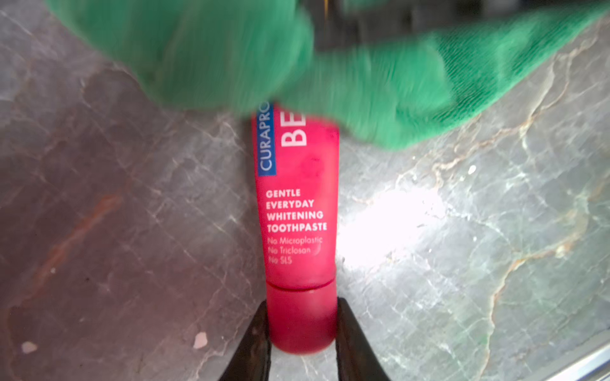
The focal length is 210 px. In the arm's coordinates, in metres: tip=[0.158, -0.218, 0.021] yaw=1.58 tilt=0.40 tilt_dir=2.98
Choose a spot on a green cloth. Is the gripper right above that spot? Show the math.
Green cloth: at (380, 98)
Where the gripper would land: (303, 309)
Error right in the picture ≈ 0.032 m
Error up in the picture ≈ 0.086 m
Picture right, in the arm's axes = (cos(yaw), sin(yaw)) = (cos(1.58), sin(1.58)) = (-0.009, 1.000)
Picture up, in the arm's axes = (-sin(yaw), cos(yaw)) = (-1.000, -0.009)
Move = error right · picture right + error up · picture up = 0.032 · (-0.009, 1.000) + 0.086 · (-1.000, -0.009) = (-0.086, 0.031) m
New position = tip + move = (0.158, -0.218) + (-0.086, 0.031) = (0.072, -0.187) m
Distance to move = √((-0.086)² + 0.031²) = 0.091 m
Lined up (within 0.02 m)? 0.091 ≥ 0.02, so no
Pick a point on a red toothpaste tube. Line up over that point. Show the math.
Red toothpaste tube: at (297, 211)
Where the gripper would land: (303, 309)
Error right in the picture ≈ -0.003 m
Error up in the picture ≈ 0.044 m
Picture right, in the arm's axes = (cos(yaw), sin(yaw)) = (cos(1.58), sin(1.58)) = (-0.009, 1.000)
Picture up, in the arm's axes = (-sin(yaw), cos(yaw)) = (-1.000, -0.009)
Move = error right · picture right + error up · picture up = -0.003 · (-0.009, 1.000) + 0.044 · (-1.000, -0.009) = (-0.044, -0.003) m
New position = tip + move = (0.158, -0.218) + (-0.044, -0.003) = (0.114, -0.221) m
Distance to move = √((-0.044)² + (-0.003)²) = 0.044 m
Already lined up (within 0.02 m)? 0.044 ≥ 0.02, so no
